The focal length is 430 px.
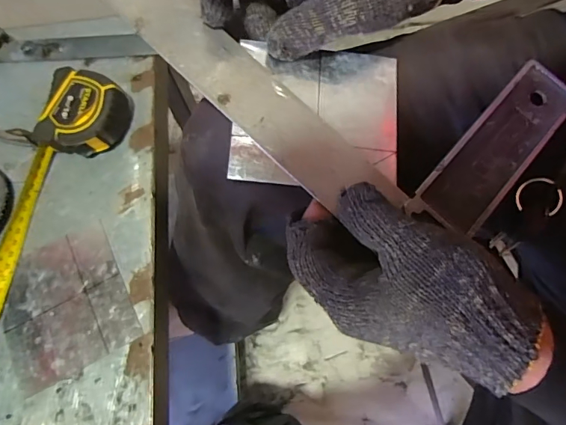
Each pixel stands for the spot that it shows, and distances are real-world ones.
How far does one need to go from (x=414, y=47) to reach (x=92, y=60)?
12.39 inches

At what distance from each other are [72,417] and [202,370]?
1.294 feet

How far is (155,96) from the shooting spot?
0.415 m

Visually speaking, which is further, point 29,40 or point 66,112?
point 29,40

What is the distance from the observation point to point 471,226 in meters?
0.271

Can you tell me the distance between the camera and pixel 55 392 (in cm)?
33.9

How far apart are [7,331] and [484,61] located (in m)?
0.429

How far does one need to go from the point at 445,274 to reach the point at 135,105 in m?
0.328

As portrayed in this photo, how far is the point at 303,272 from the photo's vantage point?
0.252m

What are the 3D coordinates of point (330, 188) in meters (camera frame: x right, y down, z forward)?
(0.031, -0.016, 0.276)

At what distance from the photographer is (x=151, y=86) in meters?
0.416

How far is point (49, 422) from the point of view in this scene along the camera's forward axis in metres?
0.333

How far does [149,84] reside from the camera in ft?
1.369

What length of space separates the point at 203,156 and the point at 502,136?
209 millimetres

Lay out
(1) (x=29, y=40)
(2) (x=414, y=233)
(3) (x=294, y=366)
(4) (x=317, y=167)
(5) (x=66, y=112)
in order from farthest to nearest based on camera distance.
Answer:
(3) (x=294, y=366) > (1) (x=29, y=40) > (5) (x=66, y=112) > (4) (x=317, y=167) > (2) (x=414, y=233)

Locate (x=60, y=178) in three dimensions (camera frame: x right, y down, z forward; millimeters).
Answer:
(-202, -32, 393)

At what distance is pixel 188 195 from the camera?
33.8cm

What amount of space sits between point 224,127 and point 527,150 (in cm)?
20.9

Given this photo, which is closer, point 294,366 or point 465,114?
point 465,114

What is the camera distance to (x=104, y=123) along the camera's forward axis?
37.1 cm

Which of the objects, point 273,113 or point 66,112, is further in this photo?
point 66,112

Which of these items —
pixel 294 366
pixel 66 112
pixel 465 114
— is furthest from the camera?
pixel 294 366

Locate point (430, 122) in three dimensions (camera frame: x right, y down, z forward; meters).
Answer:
(0.107, -0.066, 0.305)
